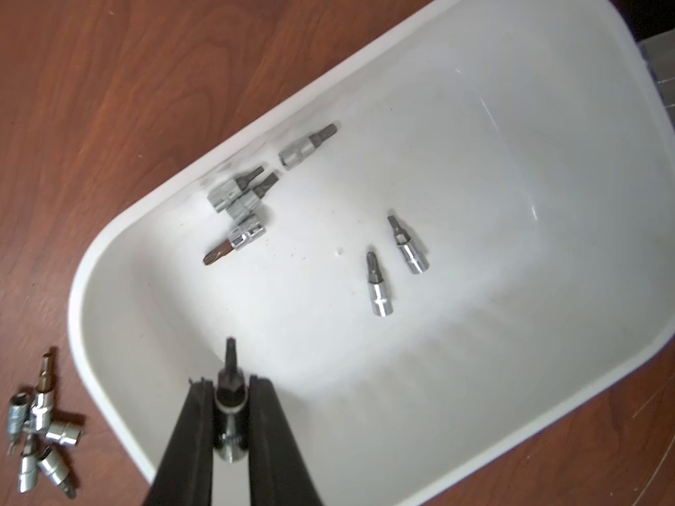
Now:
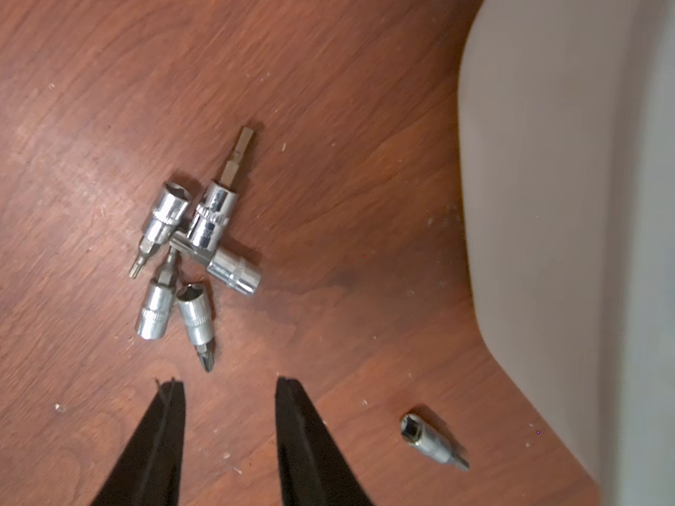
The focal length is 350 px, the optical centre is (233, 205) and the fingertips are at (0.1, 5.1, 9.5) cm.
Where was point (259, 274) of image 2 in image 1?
[82, 428]
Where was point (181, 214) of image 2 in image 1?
[25, 412]
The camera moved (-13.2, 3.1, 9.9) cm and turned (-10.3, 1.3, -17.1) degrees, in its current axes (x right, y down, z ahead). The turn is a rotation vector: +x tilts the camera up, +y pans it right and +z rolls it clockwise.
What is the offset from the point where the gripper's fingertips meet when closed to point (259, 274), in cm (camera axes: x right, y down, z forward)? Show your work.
In image 1: (82, 428)
Lens distortion: small
With the camera's turn undone = (82, 428) rotated by (10.3, -1.3, 17.1) degrees = (39, 301)
Parallax in x = 39 - 259 = -220 px
Pixels from centre = 39 - 233 = -194 px
Depth = (focal length · move right - pixels from centre · move ahead) / parallax = (350 · (-13.2) - (-194) · 9.9) / (-220) = (-4620 - (-1920.6)) / (-220) = -2699.4 / (-220) = 12.3 cm
Right of the camera = (x - centre x) · depth / focal length = (259 - 233) · 12.3 / 350 = 0.9 cm
Down from the camera = (y - centre y) · depth / focal length = (274 - 205) · 12.3 / 350 = 2.4 cm
From the fingertips = (right, down, depth) - fingertips = (0.9, 2.4, 12.3) - (0.1, 5.1, 9.5) = (0.8, -2.7, 2.8) cm
Between the fingers? no
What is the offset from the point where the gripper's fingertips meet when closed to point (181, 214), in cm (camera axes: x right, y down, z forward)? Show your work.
In image 1: (25, 412)
Lens distortion: small
With the camera's turn undone = (25, 412) rotated by (10.3, -1.3, 17.1) degrees = (-11, 272)
Parallax in x = -11 - 181 = -192 px
Pixels from centre = -11 - 233 = -244 px
Depth = (focal length · move right - pixels from centre · move ahead) / parallax = (350 · (-13.2) - (-244) · 9.9) / (-192) = (-4620 - (-2415.6)) / (-192) = -2204.4 / (-192) = 11.5 cm
Right of the camera = (x - centre x) · depth / focal length = (181 - 233) · 11.5 / 350 = -1.7 cm
Down from the camera = (y - centre y) · depth / focal length = (214 - 205) · 11.5 / 350 = 0.3 cm
From the fingertips = (right, down, depth) - fingertips = (-1.7, 0.3, 11.5) - (0.1, 5.1, 9.5) = (-1.8, -4.8, 2.0) cm
Between the fingers? no
